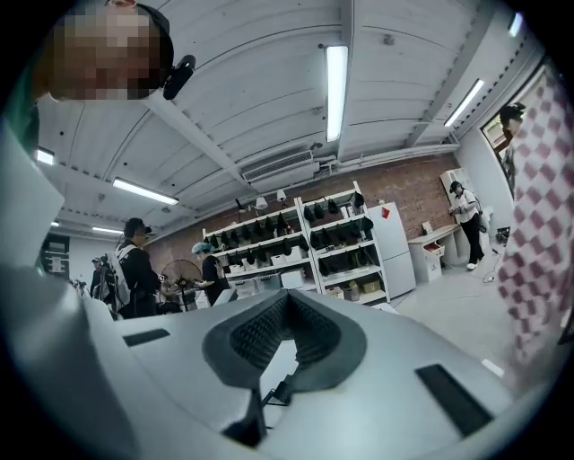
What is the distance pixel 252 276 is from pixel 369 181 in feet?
10.527

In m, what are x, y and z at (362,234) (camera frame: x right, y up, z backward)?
(1.274, -0.129, -2.150)

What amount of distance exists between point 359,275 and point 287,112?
2607 millimetres

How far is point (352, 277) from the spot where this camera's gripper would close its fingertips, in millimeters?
2198

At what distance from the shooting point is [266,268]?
2.263m

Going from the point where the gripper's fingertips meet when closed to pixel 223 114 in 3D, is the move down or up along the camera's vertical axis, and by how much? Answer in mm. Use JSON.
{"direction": "up", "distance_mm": 1491}

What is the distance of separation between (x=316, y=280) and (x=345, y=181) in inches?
86.43

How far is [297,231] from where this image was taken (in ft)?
9.027

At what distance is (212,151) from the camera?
5.561 feet

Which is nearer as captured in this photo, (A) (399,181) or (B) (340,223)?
(B) (340,223)

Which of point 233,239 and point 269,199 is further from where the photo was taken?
point 269,199

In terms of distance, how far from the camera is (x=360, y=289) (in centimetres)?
216.4

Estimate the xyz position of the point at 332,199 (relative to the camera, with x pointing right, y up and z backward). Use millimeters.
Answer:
(705, 428, -2098)

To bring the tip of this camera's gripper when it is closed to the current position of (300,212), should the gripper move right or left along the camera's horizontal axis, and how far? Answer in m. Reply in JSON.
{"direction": "right", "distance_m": 0.200}

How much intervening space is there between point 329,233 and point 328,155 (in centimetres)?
168.3

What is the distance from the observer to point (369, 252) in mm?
2163

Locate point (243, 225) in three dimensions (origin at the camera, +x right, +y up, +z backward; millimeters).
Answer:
(-837, 27, -2447)

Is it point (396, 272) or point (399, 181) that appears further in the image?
point (399, 181)

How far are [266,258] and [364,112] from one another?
9.727 ft

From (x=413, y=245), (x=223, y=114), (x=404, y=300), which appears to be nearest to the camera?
(x=223, y=114)

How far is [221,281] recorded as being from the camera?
1620 millimetres

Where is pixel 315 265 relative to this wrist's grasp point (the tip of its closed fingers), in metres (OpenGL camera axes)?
(0.430, -0.563, -1.964)

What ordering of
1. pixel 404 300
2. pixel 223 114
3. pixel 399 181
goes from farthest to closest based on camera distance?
pixel 399 181, pixel 404 300, pixel 223 114

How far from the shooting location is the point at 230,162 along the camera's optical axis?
221.3 cm

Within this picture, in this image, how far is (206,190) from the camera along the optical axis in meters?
2.886

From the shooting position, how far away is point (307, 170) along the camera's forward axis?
8.332 feet

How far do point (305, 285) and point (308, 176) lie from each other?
2.148 metres
